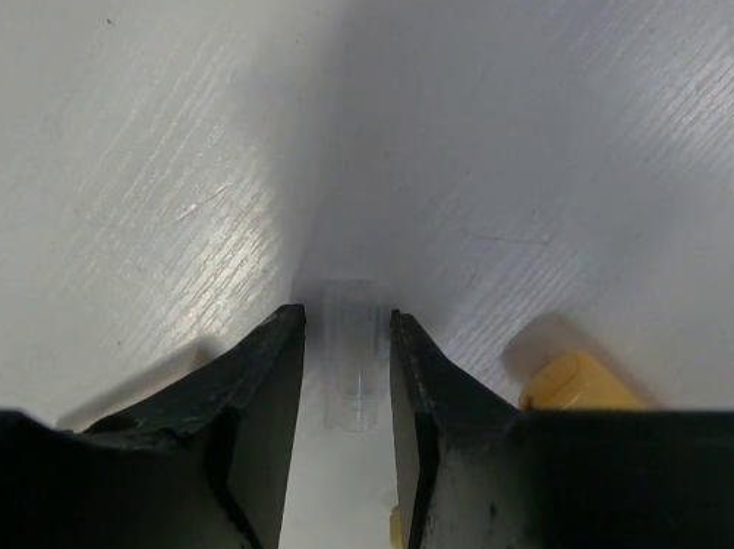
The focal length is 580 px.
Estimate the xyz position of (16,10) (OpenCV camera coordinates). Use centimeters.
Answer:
(-7.8, -5.9, 12.5)

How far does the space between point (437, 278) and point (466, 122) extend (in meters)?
0.04

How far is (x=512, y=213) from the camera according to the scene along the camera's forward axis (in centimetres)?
14.0

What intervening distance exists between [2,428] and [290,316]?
0.10 metres

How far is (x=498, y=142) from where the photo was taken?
133 millimetres

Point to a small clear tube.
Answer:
(352, 356)

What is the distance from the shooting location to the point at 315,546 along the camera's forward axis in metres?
0.18

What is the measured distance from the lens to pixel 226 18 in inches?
4.90

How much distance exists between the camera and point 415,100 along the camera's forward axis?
5.13 inches

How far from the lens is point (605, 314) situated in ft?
0.49

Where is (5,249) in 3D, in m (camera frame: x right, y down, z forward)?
(-0.093, -0.006, 0.146)

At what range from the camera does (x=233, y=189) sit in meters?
0.14

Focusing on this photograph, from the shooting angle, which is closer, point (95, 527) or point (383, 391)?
point (95, 527)

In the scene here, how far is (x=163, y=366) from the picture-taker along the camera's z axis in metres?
0.16

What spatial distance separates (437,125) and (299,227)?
41mm

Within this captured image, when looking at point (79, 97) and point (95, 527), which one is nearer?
point (95, 527)

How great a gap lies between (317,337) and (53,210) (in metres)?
0.07

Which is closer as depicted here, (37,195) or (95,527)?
(95,527)
